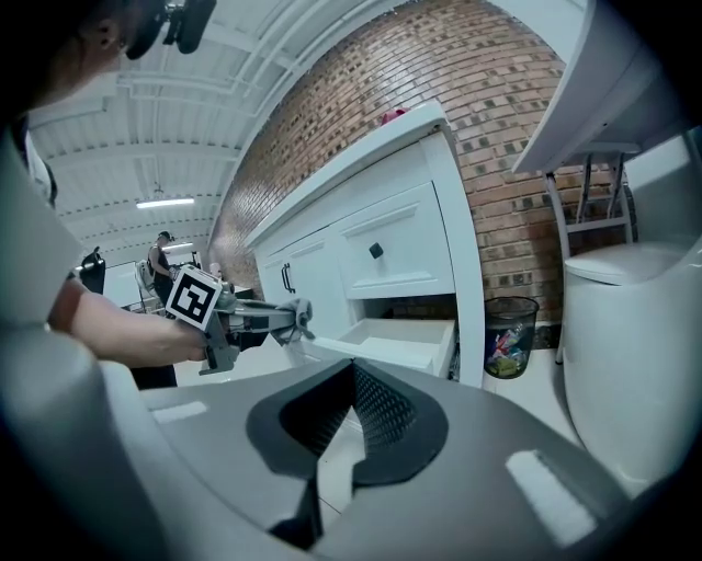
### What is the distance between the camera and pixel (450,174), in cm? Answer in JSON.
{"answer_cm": 24.9}

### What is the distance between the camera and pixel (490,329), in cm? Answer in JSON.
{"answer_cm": 60.5}

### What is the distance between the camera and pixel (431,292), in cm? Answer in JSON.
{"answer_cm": 32.5}

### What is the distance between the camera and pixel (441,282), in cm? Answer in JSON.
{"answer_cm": 30.9}

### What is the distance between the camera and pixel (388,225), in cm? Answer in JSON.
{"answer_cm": 35.3}

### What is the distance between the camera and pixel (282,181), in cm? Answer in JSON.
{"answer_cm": 134.1}

